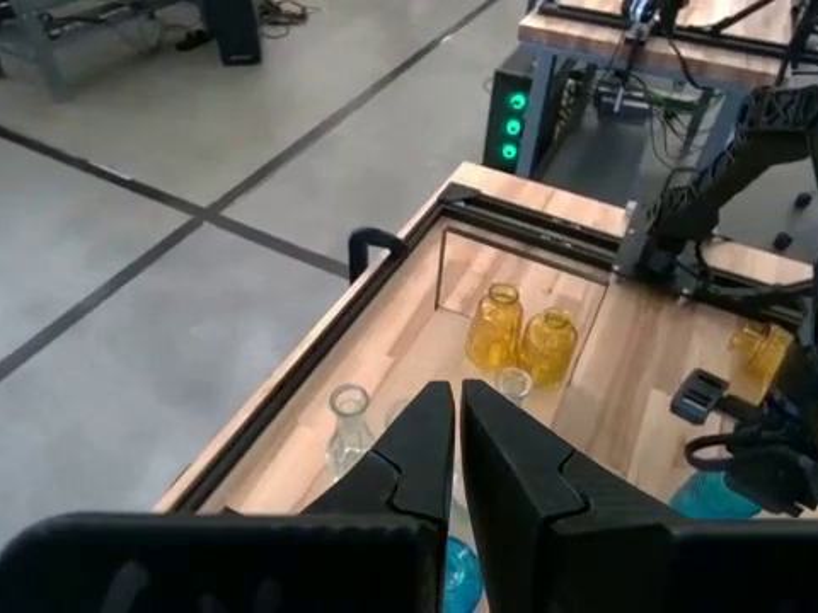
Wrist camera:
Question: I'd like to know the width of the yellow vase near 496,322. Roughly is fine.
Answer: 0.06 m.

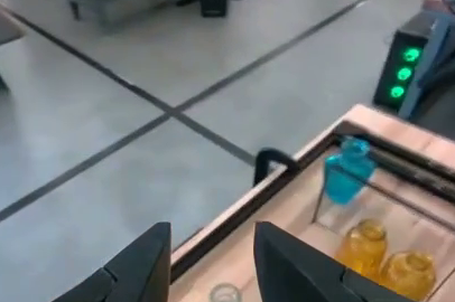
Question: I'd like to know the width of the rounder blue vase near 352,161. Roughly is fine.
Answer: 0.08 m.

